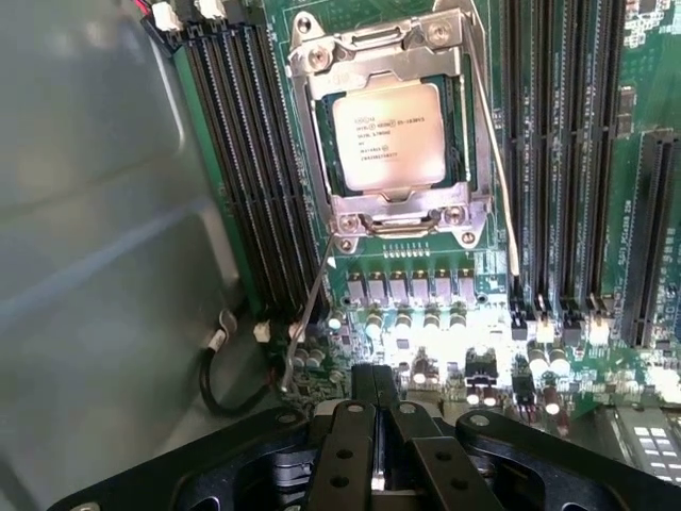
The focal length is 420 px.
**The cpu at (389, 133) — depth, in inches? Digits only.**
6.6

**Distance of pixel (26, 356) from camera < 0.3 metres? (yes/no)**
Yes

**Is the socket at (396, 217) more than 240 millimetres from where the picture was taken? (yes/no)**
No

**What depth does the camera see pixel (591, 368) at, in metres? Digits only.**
0.200

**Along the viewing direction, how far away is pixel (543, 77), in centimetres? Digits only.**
14.9

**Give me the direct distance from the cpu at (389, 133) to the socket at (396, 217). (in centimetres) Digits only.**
3.6

